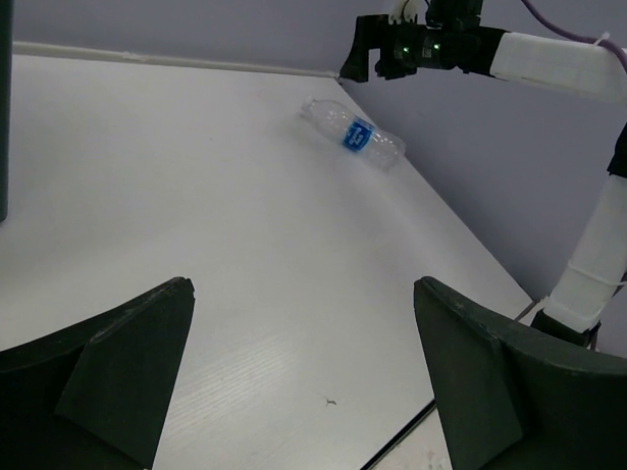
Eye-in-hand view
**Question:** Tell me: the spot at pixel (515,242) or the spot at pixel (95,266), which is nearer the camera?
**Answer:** spot at pixel (95,266)

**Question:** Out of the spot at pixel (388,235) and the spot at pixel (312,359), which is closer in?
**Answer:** spot at pixel (312,359)

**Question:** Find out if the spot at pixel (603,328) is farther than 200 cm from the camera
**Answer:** no

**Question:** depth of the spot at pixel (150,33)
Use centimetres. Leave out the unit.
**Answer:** 69.7

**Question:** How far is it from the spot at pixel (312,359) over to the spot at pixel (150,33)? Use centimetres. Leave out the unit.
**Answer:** 61.8

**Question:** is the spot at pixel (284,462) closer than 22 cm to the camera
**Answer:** no

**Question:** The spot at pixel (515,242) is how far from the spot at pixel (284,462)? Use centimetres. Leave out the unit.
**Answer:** 66.4

